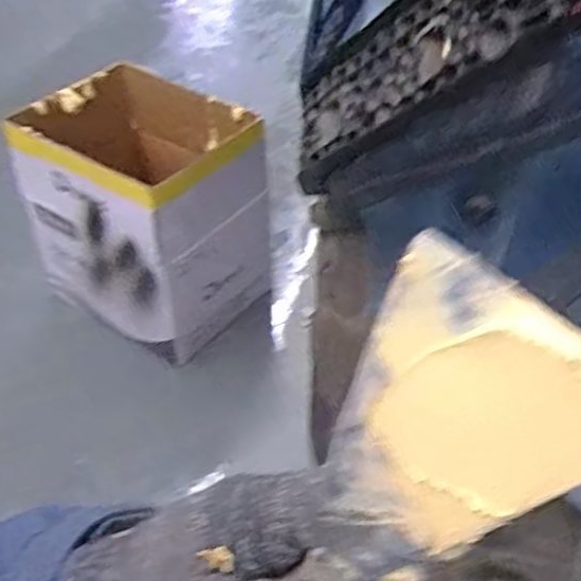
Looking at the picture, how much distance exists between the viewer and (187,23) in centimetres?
237.6

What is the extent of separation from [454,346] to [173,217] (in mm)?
1032

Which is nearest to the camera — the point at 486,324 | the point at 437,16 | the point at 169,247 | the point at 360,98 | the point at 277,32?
the point at 486,324

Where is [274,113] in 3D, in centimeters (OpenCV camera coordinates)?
(-4.4, -49.2, 203.3)

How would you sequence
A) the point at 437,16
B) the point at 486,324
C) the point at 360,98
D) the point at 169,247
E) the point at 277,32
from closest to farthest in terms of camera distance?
the point at 486,324 → the point at 437,16 → the point at 360,98 → the point at 169,247 → the point at 277,32

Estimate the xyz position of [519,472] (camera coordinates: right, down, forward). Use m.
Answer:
(0.071, 0.057, 0.221)

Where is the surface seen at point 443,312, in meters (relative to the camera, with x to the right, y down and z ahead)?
(0.045, 0.007, 0.212)

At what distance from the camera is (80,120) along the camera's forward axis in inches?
52.12

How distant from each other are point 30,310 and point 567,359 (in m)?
1.281

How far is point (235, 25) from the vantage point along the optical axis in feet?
7.752

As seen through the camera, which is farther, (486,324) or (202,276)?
(202,276)

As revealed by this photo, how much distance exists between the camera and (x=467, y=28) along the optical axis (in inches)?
14.77

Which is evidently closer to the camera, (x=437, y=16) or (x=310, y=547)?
(x=310, y=547)

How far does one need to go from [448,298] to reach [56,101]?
1182mm

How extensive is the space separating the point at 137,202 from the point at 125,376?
34.6 cm

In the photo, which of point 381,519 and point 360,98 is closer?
point 381,519

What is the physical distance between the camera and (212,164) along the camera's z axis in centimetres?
115.4

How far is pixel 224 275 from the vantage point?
1.281 metres

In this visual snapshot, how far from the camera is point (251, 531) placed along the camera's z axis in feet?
0.809

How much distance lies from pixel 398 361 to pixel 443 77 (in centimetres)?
22.8

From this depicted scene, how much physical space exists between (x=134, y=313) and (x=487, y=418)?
1.102 meters

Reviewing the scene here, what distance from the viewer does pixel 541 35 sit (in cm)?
33.7

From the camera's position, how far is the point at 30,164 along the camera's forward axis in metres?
1.189
